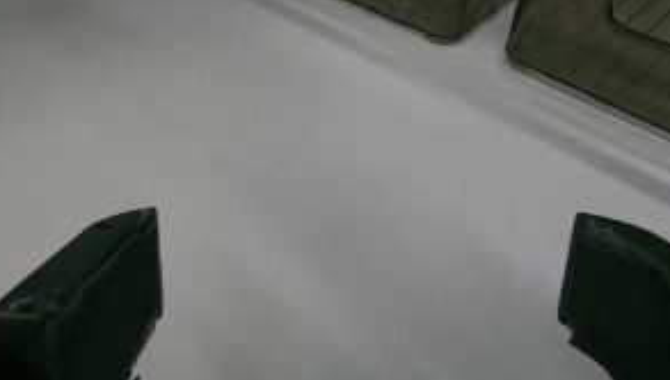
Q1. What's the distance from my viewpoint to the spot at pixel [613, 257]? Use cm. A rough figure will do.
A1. It's 8 cm away.

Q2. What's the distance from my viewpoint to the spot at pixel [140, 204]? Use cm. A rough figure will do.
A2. It's 17 cm away.

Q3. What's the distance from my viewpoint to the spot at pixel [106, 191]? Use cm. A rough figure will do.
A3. It's 17 cm away.

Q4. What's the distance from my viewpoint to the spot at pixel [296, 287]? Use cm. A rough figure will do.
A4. It's 15 cm away.

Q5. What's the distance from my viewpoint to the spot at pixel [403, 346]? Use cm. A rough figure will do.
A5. It's 13 cm away.

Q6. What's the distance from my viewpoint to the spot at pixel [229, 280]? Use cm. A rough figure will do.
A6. It's 15 cm away.

